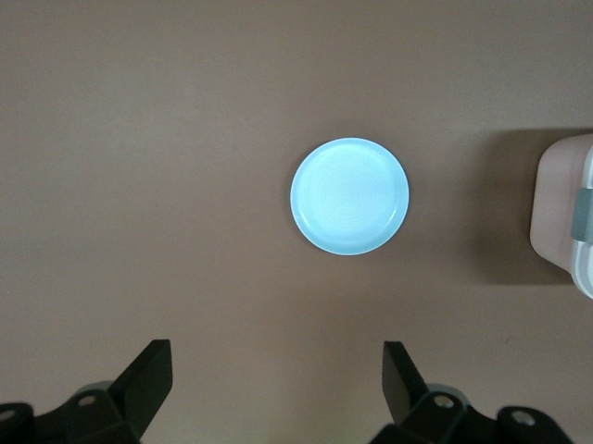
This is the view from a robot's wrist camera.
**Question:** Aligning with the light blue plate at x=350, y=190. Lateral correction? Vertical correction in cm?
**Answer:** 9.2 centimetres to the right and 8.3 centimetres up

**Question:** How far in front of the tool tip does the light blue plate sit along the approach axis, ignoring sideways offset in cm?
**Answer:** 42.1 centimetres

